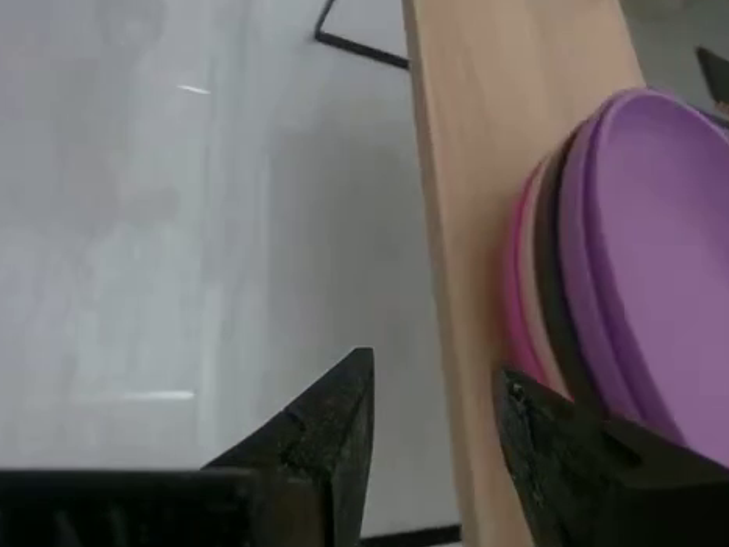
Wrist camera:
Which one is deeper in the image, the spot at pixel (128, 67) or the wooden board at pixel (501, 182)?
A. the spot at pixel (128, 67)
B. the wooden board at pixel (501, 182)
A.
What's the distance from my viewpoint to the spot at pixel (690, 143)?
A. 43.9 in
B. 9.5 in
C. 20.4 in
B.
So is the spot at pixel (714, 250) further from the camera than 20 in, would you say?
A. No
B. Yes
A.
